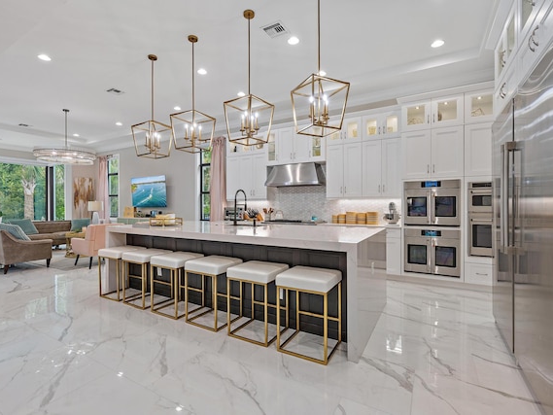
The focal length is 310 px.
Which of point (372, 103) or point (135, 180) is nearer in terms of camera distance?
point (372, 103)

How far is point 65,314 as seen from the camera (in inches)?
131

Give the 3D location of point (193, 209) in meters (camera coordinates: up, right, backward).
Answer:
(-0.05, -2.09, -7.71)

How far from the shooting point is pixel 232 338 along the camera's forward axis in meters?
2.77

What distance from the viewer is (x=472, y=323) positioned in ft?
10.6

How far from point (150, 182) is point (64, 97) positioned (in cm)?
312

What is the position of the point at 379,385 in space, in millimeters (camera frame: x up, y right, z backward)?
(-1198, 692, -2099)

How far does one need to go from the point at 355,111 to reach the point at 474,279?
328 centimetres

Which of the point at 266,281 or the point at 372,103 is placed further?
the point at 372,103

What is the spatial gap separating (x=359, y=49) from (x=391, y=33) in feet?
1.46

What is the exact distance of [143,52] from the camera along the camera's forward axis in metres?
3.95

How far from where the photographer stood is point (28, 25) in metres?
2.92

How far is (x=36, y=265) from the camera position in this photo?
239 inches

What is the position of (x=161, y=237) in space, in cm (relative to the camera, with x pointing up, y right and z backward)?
(-40, -152, -404)

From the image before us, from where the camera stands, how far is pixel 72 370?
2186mm

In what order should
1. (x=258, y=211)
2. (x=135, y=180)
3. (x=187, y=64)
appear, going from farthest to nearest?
(x=135, y=180) → (x=258, y=211) → (x=187, y=64)

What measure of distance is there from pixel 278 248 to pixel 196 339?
112 cm

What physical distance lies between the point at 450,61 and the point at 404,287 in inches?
124

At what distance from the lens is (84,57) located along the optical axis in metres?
4.06

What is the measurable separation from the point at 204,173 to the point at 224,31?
4592 mm

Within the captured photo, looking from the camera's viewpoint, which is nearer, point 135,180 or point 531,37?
point 531,37

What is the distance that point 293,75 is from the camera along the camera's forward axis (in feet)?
15.5

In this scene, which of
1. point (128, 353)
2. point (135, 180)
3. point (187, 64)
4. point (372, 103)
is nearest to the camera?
point (128, 353)
